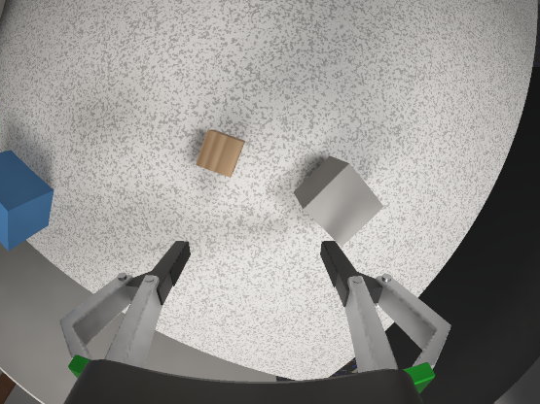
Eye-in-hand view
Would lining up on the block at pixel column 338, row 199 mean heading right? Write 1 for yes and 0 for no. 1
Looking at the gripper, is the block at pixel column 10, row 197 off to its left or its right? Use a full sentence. Measured against the claw, the block at pixel column 10, row 197 lies left.
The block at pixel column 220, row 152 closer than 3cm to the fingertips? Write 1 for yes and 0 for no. 0
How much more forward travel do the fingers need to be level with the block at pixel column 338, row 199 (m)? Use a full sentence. The gripper's remaining advance to be level with the block at pixel column 338, row 199 is 0.005m.
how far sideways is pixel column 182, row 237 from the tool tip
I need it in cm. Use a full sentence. The left/right gap between the gripper fingers and pixel column 182, row 237 measures 5.8cm to the left.
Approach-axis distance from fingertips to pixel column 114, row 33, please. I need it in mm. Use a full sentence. The approach depth from the fingertips to pixel column 114, row 33 is about 39mm.
